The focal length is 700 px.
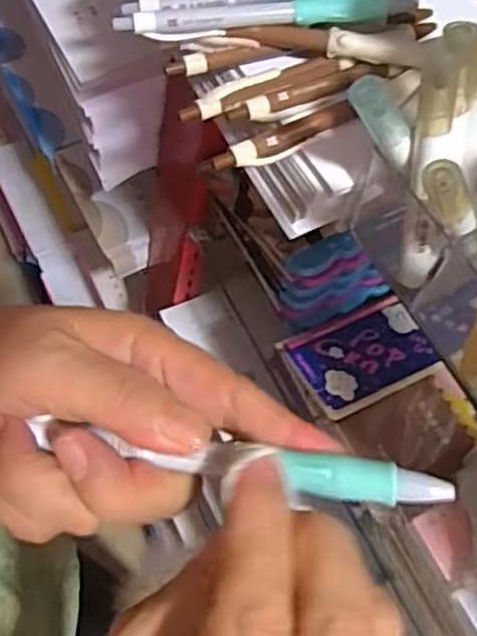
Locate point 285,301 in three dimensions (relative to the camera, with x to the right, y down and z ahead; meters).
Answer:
(0.032, -0.014, 0.498)

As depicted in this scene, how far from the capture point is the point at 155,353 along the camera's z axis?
23.7cm

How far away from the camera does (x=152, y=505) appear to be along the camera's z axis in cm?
22.0

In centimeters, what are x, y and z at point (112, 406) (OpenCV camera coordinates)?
(-4.0, 2.6, 22.1)

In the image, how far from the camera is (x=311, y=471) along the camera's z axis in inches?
8.51

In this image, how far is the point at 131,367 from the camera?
0.764 feet

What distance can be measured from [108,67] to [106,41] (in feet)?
0.08

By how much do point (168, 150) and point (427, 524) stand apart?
36.3cm

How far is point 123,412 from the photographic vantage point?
0.22 meters

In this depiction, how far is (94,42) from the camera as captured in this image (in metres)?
0.48

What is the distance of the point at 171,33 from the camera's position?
0.32m

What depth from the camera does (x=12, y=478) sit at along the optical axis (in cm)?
21.5

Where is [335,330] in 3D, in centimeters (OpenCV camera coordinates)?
(6.8, 0.6, 50.3)

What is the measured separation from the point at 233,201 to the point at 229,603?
13.28 inches

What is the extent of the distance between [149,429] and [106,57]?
1.121 feet

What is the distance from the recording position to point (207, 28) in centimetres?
31.8

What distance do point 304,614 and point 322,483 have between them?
1.68 inches
